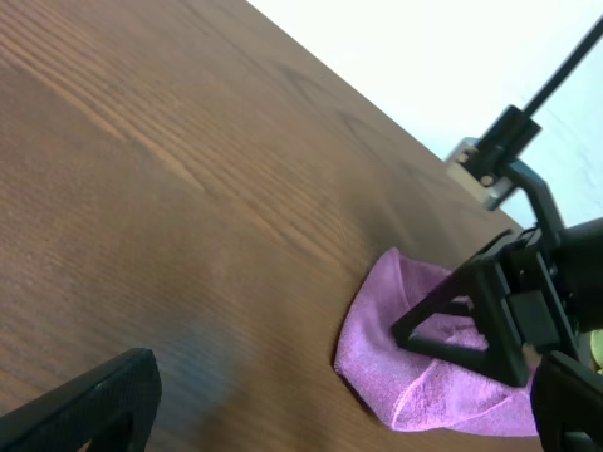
Where is the cloth at (421, 393) relative to my fingertips, in my own frame? Use centimeters.

right by 5.1 centimetres, down by 13.6 centimetres and forward by 11.4 centimetres

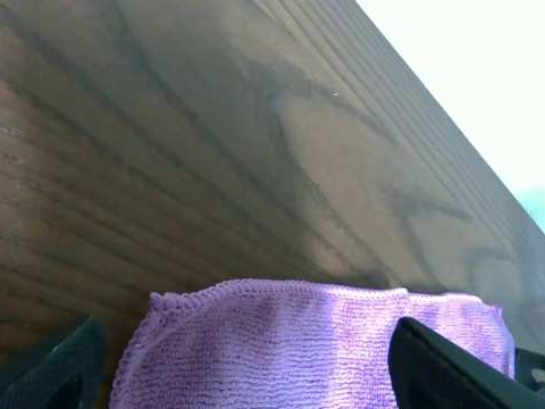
Where is the cloth at (251, 342) relative to my fingertips, in my own frame? Use centimeters.

right by 0.4 centimetres, down by 2.5 centimetres and forward by 2.1 centimetres

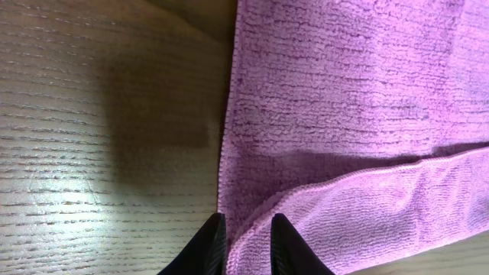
Where is the cloth at (359, 95) relative to my fingertips, in my own frame? Use centimeters.

right by 6.9 centimetres, up by 2.9 centimetres and forward by 7.5 centimetres

